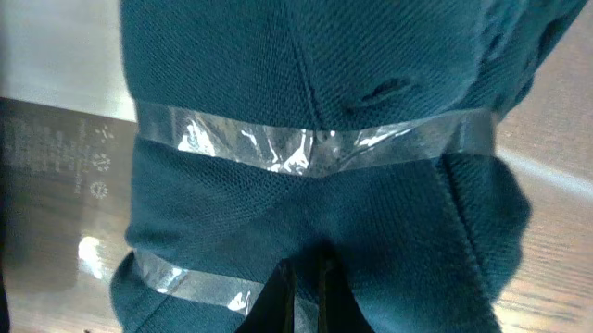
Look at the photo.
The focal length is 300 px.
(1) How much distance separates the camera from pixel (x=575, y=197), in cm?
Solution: 14.8 centimetres
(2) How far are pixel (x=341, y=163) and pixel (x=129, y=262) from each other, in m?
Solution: 0.102 metres
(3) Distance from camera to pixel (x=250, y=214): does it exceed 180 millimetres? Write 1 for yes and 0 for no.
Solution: 0
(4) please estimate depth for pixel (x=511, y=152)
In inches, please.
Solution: 5.7 inches
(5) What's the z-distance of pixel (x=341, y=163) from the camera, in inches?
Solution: 3.2 inches
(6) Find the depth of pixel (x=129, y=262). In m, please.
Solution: 0.126 metres
